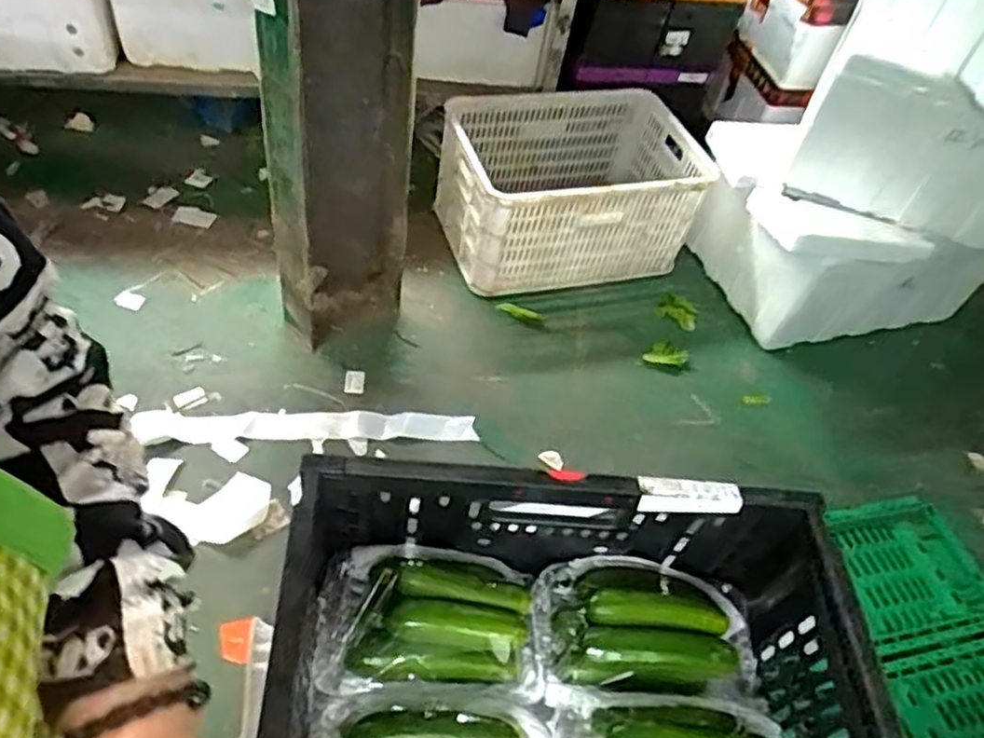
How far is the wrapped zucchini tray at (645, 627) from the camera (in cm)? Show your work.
Opposite edges: (536, 627), (749, 637)
True span ≈ 17.3 cm
Span in pixels = √((749 - 536)² + (637 - 627)²) = 213 px
Focal length ≈ 720 px
Distance = focal length · true span / span in pixels = 720 · 17.3 / 213 = 58.5 cm
